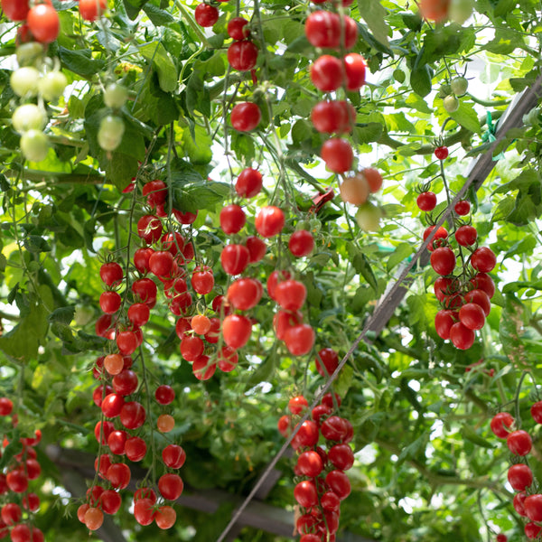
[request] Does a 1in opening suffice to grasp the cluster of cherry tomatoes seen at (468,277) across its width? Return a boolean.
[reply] False
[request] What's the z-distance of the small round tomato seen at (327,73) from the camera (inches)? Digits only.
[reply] 27.2
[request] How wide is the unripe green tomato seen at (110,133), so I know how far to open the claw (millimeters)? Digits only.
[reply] 25
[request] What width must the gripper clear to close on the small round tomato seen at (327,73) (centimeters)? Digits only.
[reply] 2.6
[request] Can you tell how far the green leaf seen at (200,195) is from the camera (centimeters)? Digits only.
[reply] 110.9
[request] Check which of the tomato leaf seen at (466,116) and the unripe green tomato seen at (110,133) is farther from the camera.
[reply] tomato leaf
